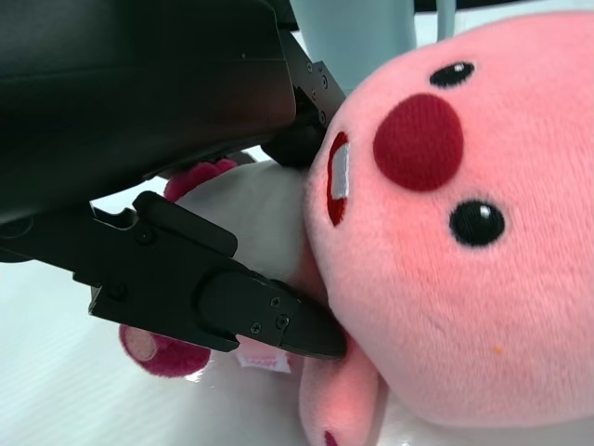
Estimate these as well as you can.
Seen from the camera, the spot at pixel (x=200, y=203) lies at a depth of 128 mm.
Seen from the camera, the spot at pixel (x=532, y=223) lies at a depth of 70 mm.
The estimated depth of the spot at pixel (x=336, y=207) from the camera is 95 mm.
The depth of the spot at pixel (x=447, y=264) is 76 mm.
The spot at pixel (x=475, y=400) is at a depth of 78 mm.
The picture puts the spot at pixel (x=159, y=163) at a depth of 68 mm.
